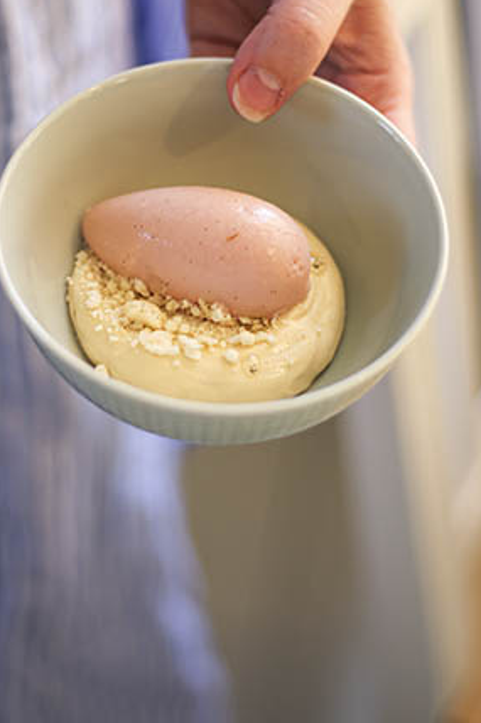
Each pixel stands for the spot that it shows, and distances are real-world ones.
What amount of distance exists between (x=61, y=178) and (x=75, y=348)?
0.23ft

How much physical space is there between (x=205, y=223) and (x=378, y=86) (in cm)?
10

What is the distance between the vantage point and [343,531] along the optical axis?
55.6 inches

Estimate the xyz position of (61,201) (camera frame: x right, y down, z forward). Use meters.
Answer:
(-0.07, -0.07, 0.44)

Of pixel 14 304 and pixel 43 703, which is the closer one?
pixel 14 304

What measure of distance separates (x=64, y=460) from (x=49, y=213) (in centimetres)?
38

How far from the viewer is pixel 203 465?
1447mm

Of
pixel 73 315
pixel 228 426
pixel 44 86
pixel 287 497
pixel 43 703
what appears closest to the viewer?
pixel 228 426

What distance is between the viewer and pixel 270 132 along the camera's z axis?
1.46ft

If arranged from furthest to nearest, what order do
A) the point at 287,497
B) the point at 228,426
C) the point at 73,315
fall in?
the point at 287,497, the point at 73,315, the point at 228,426

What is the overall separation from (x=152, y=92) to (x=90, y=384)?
0.13 m

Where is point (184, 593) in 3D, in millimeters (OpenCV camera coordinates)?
(-51, 211, 1020)

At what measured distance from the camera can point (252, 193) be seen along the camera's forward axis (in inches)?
18.4

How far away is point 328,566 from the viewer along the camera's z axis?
1.39m

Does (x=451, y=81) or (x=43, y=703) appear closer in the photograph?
(x=451, y=81)

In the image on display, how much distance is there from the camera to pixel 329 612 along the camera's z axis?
1362mm

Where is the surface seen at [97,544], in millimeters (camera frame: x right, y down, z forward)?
(-115, 146, 886)

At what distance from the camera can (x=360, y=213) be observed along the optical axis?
0.45 metres

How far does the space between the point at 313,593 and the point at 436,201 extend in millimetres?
1031

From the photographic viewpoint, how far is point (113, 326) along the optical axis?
42 centimetres

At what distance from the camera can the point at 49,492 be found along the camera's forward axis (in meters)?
0.81

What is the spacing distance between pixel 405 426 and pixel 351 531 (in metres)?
0.64

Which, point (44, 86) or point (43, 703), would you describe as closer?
point (44, 86)
